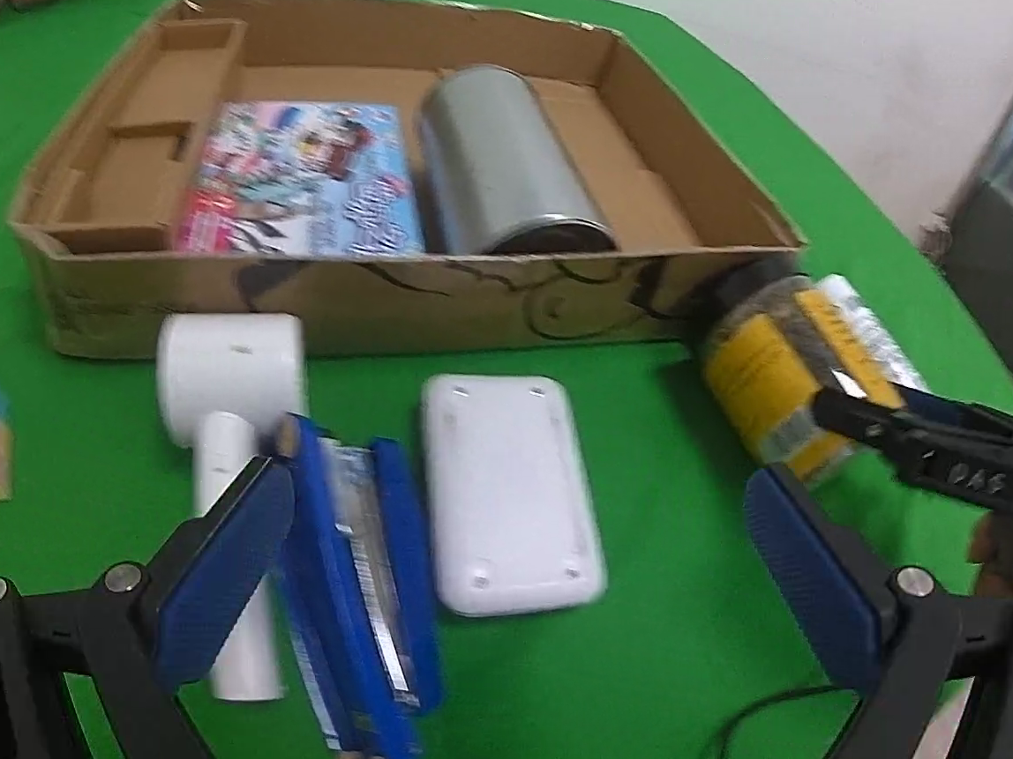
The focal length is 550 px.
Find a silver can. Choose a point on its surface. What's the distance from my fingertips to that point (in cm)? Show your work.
Where the fingertips would meet: at (514, 443), depth ≈ 13.1 cm
Silver can: at (505, 187), depth ≈ 24.6 cm
Ahead = object depth - fingertip depth = 24.6 - 13.1 = 11.5 cm
Right of the fingertips ≈ -0.5 cm
Down from the fingertips ≈ -8.7 cm
Distance = sqrt(ahead^2 + right^2 + down^2) = sqrt(11.5^2 + (-0.5)^2 + (-8.7)^2) = 14.4 cm
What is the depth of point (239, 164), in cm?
28.0
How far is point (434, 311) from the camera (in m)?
0.24
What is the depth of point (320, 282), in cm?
21.4
